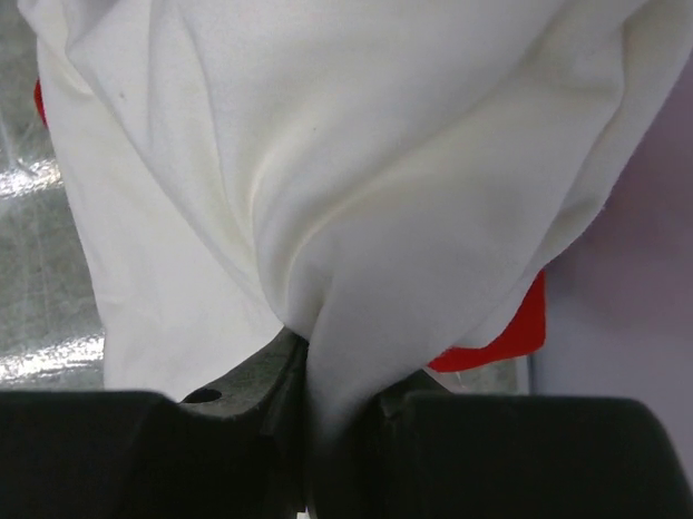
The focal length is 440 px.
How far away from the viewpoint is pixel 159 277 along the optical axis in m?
0.201

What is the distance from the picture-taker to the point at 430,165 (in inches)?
4.52

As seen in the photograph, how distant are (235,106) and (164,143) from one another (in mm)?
39

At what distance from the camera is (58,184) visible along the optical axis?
22.6 centimetres

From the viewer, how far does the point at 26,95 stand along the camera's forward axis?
21.3 centimetres

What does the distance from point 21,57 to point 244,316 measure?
0.163 m

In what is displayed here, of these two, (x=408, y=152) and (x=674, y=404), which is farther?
(x=674, y=404)

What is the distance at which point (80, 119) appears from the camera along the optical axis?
181 mm

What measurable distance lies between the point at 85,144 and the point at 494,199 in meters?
0.169

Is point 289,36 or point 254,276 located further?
point 254,276

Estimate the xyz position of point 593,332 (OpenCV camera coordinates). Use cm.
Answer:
(13.5, 4.0, 23.6)

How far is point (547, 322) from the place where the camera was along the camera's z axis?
278 mm

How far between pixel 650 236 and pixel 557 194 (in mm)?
107

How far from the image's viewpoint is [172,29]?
0.138m

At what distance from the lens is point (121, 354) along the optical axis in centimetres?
23.6

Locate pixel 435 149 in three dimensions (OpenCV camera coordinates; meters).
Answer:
(0.023, -0.029, 0.114)

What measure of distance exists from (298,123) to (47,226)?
17.8cm

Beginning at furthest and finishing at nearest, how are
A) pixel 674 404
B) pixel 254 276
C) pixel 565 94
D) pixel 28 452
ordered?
pixel 674 404
pixel 254 276
pixel 565 94
pixel 28 452

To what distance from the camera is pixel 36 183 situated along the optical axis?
0.225m

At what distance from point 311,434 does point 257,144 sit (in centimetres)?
8.8

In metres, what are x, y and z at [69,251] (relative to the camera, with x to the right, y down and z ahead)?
(-0.149, -0.005, 0.237)

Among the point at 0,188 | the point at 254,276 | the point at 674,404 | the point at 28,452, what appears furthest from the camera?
the point at 0,188

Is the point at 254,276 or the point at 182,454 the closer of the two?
the point at 182,454
